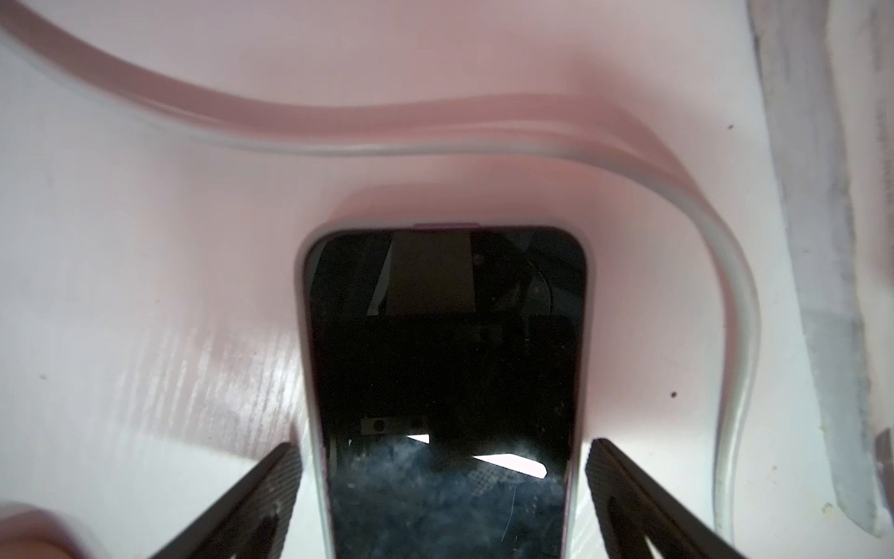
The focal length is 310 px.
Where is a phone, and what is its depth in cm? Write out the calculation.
Position in the image: (444, 339)
Edge pixels: (308, 392), (580, 392)
Span in pixels = 580 - 308 = 272 px
Actual span ≈ 8.0 cm
Depth = focal length · actual span / span in pixels = 310 · 8.0 / 272 = 9.1 cm
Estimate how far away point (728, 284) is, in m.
0.092
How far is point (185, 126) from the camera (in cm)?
7.5
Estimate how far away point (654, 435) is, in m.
0.102
